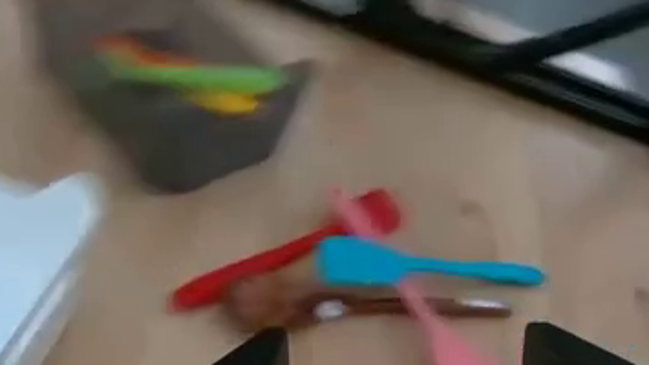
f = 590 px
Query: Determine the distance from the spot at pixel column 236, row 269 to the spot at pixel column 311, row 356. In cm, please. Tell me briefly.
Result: 7.4 cm or so.
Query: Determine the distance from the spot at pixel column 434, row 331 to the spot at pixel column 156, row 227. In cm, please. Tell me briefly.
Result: 19.8 cm or so.
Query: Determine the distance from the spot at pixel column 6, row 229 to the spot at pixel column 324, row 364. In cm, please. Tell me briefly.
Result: 19.8 cm or so.
